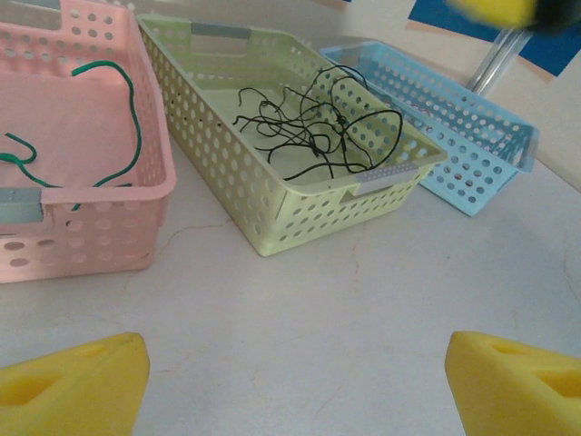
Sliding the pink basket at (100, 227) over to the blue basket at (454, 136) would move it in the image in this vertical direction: up.
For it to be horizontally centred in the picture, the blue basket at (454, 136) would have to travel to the left.
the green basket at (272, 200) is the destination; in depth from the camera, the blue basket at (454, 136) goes closer
